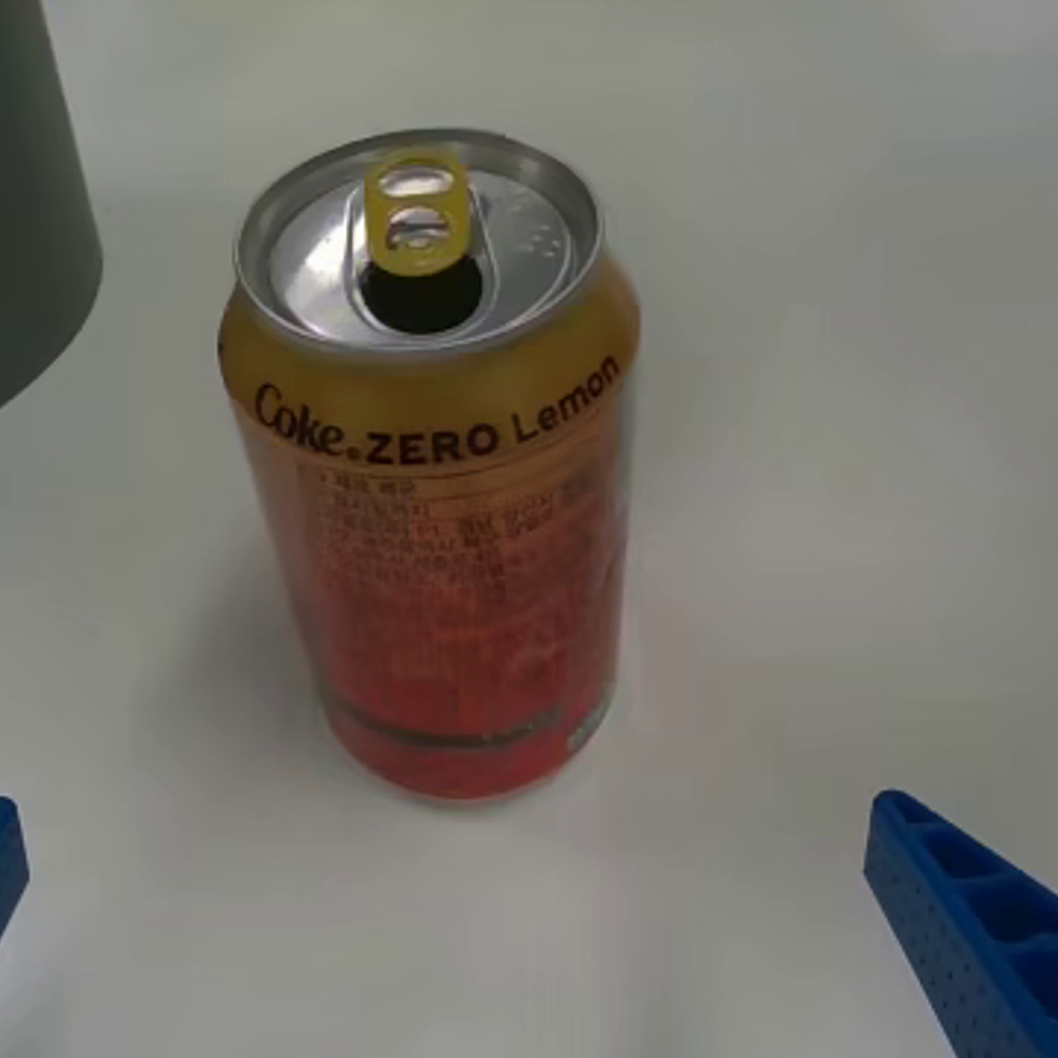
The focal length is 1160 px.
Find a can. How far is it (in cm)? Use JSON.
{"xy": [430, 392], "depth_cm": 15.8}
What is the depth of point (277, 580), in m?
0.292
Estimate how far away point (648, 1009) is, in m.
0.219
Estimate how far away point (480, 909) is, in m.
0.234
